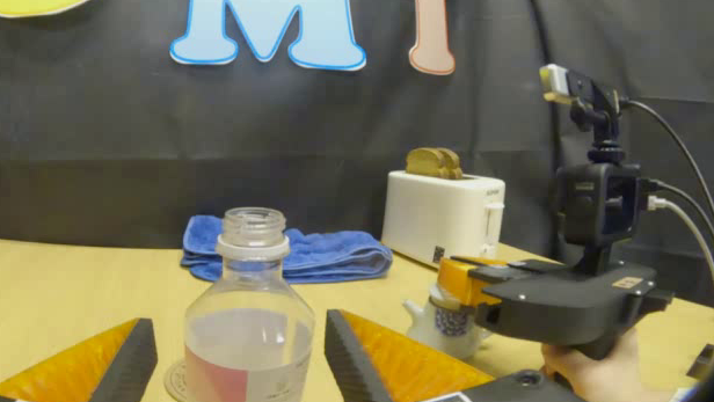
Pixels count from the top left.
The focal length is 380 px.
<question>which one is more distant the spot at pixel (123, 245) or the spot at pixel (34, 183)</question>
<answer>The spot at pixel (123, 245).</answer>
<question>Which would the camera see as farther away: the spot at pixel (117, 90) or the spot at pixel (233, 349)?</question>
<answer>The spot at pixel (117, 90).</answer>
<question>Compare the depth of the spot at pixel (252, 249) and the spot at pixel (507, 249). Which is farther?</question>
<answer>The spot at pixel (507, 249).</answer>
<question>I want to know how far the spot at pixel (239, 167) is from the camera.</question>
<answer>Approx. 60.9 cm.</answer>
